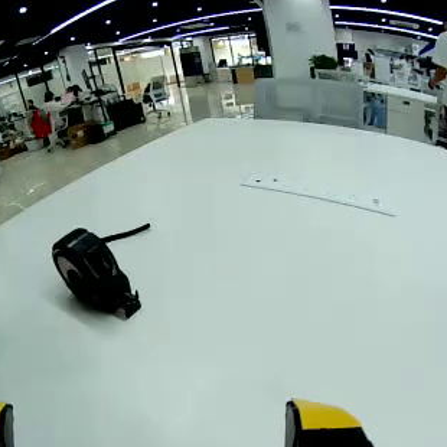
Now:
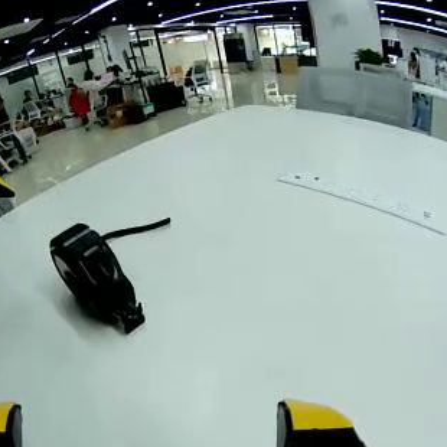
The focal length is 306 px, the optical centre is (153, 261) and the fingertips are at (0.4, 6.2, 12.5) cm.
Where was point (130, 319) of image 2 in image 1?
[129, 305]
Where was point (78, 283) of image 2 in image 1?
[82, 279]
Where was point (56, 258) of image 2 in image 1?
[60, 259]
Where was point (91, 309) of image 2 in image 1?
[93, 301]
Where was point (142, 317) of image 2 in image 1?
[139, 303]
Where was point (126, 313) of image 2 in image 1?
[125, 301]
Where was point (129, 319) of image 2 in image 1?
[128, 305]
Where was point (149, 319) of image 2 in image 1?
[144, 305]
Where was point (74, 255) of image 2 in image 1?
[78, 254]
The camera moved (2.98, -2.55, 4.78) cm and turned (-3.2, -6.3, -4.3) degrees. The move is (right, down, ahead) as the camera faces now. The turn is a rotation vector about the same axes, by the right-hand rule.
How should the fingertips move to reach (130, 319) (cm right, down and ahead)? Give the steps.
Match in image 1: (129, 305)
Lens distortion: small
Corrected for the turn = (129, 305) rotated by (3.2, 6.3, 4.3) degrees = (160, 287)
Parallax in y = 287 - 319 = -32 px
Pixels from centre = 287 - 261 = 26 px
Depth = (focal length × move down - pixels from centre × move ahead) / parallax = (306 × (-2.55) - 26 × 4.78) / (-32) = (-780.3 - 124.28) / (-32) = -904.58 / (-32) = 28.3 cm
Right of the camera = (x - centre x) × depth / focal length = (130 - 153) × 28.3 / 306 = -2.1 cm
Down from the camera = (y - centre y) × depth / focal length = (319 - 261) × 28.3 / 306 = 5.4 cm
From the fingertips = (right, down, depth) - fingertips = (-2.1, 5.4, 28.3) - (0.4, 6.2, 12.5) = (-2.5, -0.8, 15.8) cm
Between the fingers? no
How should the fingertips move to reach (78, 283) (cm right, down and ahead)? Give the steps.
Match in image 1: (82, 279)
Lens distortion: small
Corrected for the turn = (82, 279) rotated by (3.2, 6.3, 4.3) degrees = (116, 258)
Parallax in x = 116 - 78 = 38 px
Pixels from centre = 116 - 153 = -37 px
Depth = (focal length × move right - pixels from centre × move ahead) / parallax = (306 × 2.98 - (-37) × 4.78) / 38 = (911.88 - (-176.86)) / 38 = 1088.74 / 38 = 28.7 cm
Right of the camera ≈ -7.2 cm
Down from the camera ≈ 2.1 cm
From the fingertips = (right, down, depth) - fingertips = (-7.2, 2.1, 28.7) - (0.4, 6.2, 12.5) = (-7.6, -4.1, 16.2) cm
Between the fingers? no
